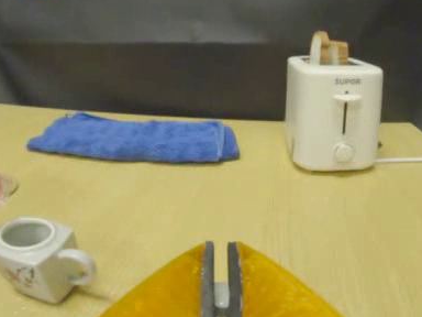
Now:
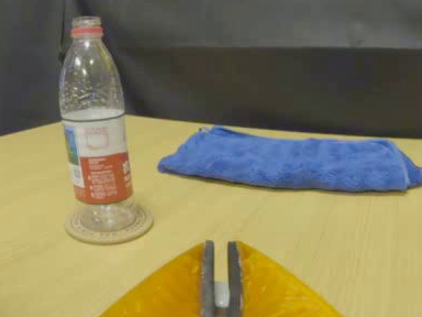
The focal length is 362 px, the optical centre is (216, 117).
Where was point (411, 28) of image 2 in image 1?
[244, 25]
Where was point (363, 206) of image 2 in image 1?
[174, 174]
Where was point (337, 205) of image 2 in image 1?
[154, 174]
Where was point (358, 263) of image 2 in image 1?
[153, 214]
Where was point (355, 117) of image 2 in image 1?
[198, 102]
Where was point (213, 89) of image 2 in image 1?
[80, 81]
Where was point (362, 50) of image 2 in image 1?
[201, 44]
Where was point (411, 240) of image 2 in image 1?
[202, 199]
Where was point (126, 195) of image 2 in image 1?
out of view
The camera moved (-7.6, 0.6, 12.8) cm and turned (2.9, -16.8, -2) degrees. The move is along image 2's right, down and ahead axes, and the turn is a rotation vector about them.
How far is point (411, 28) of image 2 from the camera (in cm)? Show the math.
Match in image 1: (244, 25)
Lens distortion: too large to triangulate
Estimated depth ≈ 57.3 cm
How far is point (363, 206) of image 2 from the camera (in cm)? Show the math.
Match in image 1: (174, 174)
Lens distortion: too large to triangulate
Estimated depth ≈ 36.1 cm
